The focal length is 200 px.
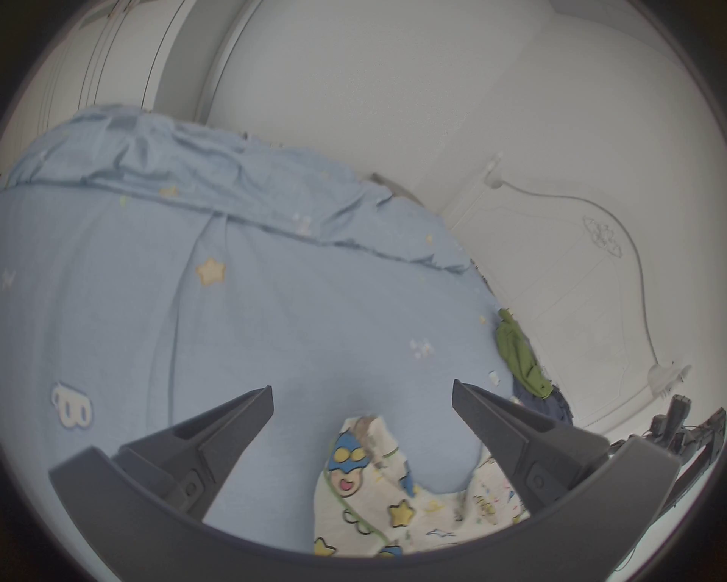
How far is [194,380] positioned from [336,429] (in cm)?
13.0

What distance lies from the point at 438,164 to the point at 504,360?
57.12 inches

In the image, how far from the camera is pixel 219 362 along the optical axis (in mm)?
141

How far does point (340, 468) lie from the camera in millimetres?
119

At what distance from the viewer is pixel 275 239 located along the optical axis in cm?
28.2

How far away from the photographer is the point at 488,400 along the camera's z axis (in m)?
0.066

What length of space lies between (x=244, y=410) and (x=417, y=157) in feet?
5.501

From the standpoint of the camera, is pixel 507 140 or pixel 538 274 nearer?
pixel 538 274

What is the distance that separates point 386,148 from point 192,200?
1344mm

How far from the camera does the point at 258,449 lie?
0.116m

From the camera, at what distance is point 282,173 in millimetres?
317

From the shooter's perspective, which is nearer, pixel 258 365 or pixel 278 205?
pixel 258 365

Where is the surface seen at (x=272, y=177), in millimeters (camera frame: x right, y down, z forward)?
(-158, -199, 296)

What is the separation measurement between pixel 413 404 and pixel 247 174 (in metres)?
0.424

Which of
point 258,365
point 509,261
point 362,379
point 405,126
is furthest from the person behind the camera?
point 405,126

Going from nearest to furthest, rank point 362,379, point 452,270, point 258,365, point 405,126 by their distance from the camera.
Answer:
point 258,365 → point 362,379 → point 452,270 → point 405,126

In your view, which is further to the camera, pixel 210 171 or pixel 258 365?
pixel 210 171

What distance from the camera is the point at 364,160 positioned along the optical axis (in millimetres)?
1202

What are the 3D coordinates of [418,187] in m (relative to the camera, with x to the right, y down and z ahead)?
(0.450, -0.846, 1.455)

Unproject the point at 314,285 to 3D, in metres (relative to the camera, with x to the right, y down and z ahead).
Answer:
(-0.066, -0.009, 0.265)

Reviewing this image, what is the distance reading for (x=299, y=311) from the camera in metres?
0.224

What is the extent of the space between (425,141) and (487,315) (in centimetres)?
132.7

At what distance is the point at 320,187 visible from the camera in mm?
377
